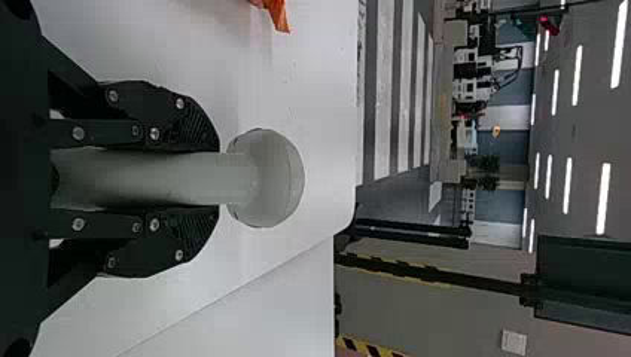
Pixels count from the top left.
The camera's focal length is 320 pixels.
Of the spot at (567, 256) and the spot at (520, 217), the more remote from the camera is the spot at (520, 217).
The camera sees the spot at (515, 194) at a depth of 13.23 m.
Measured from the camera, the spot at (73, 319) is 0.19 m away.
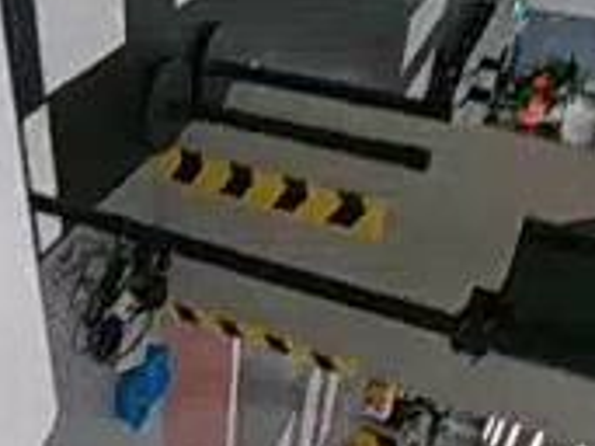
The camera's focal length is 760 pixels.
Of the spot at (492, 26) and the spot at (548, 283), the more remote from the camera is the spot at (492, 26).
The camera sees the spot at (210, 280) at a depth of 2.78 m.
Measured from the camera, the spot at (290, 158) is 2.66 m away.
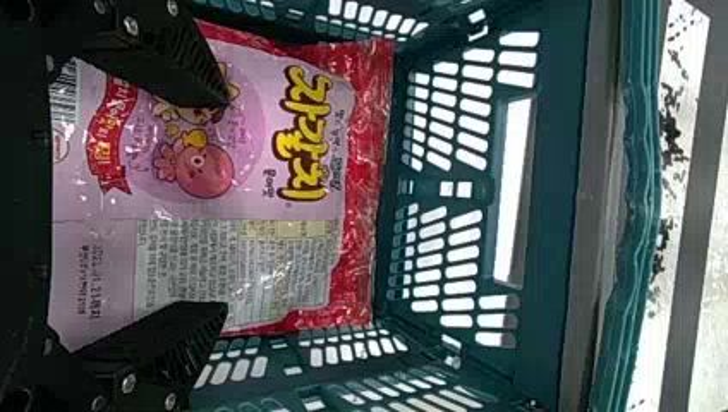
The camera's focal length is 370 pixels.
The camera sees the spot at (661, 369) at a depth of 1.98 m.
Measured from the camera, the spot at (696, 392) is 2.18 m away.
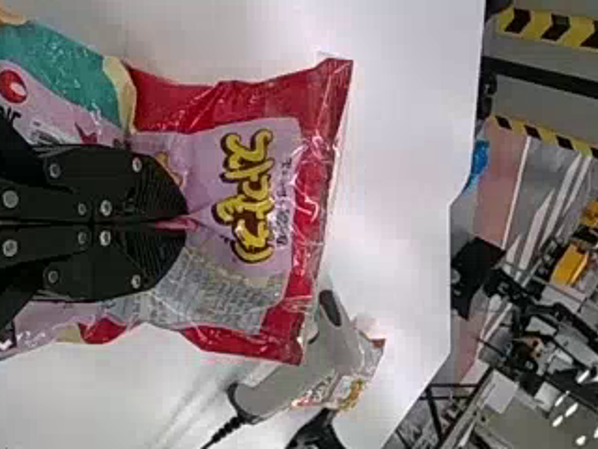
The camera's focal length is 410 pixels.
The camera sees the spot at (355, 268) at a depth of 0.52 m.
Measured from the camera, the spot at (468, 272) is 3.42 m away.
